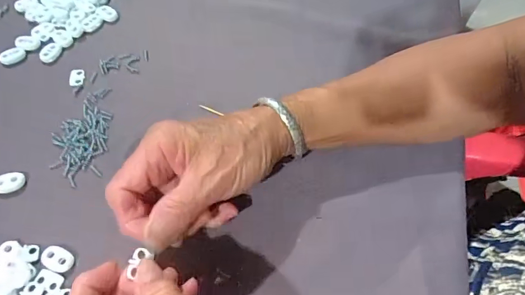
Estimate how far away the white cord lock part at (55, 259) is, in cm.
28.4
